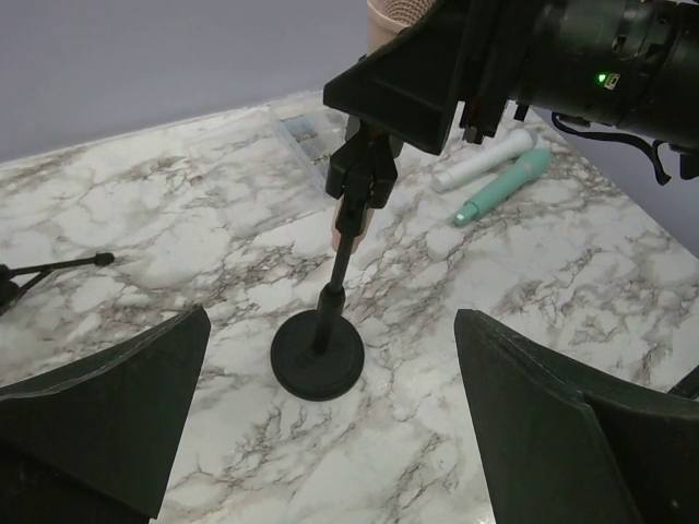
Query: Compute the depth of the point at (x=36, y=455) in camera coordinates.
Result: 6.8 centimetres
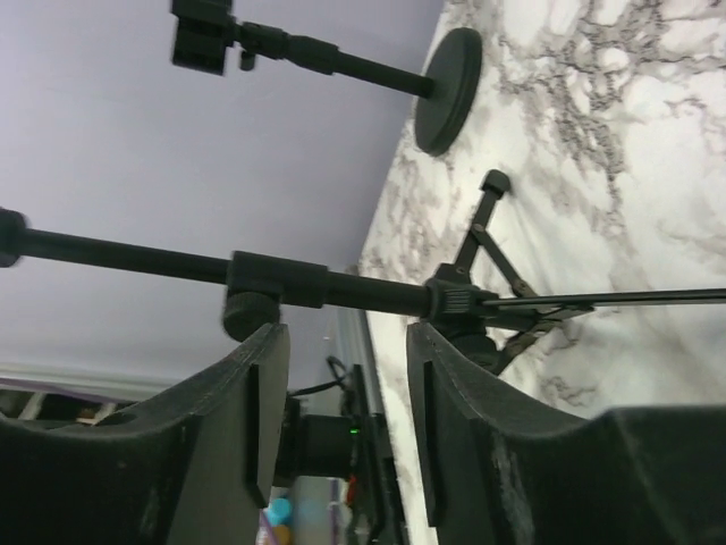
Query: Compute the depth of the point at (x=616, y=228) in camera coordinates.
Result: 19.4 centimetres
